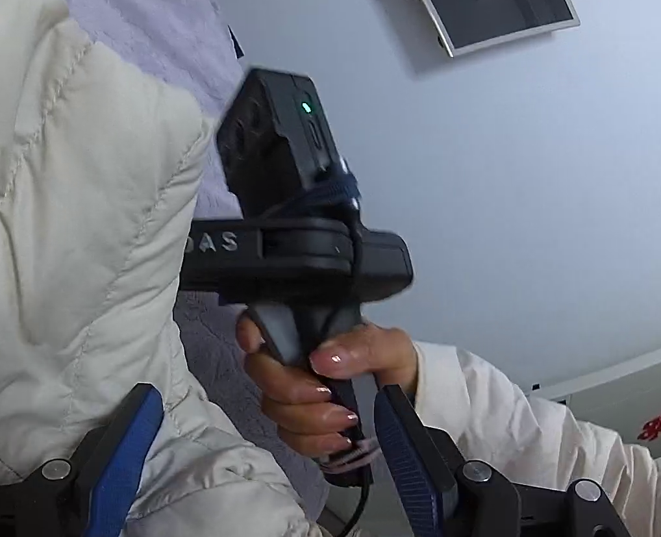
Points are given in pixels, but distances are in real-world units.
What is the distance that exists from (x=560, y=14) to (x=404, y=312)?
3.729 feet

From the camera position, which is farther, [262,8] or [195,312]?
[262,8]

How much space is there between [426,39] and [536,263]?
2.531ft

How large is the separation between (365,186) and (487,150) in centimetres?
40.4

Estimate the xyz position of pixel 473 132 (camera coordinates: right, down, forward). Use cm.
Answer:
(43.8, -40.7, 111.4)

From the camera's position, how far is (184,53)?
34.9 centimetres

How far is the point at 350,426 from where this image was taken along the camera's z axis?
0.188m

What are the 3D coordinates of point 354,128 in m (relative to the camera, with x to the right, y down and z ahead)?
(0.082, -0.432, 1.202)

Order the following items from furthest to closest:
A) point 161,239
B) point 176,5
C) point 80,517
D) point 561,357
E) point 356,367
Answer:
point 561,357, point 176,5, point 356,367, point 161,239, point 80,517

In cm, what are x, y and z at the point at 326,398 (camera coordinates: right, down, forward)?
(-0.1, 6.1, 18.4)

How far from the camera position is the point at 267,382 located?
18.1 cm

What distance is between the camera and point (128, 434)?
3.23 inches

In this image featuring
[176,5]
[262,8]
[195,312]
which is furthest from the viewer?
[262,8]

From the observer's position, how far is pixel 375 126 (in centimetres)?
118.4

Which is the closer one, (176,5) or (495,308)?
(176,5)

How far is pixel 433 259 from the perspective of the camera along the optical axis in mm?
1300

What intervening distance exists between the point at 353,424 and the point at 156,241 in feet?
0.436

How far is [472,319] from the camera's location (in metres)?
1.343

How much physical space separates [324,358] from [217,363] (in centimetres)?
15.1

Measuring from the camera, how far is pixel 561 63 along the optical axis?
960mm

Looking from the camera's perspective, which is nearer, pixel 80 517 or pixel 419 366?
pixel 80 517

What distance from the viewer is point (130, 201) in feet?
0.304

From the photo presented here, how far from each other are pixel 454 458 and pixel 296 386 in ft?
0.350
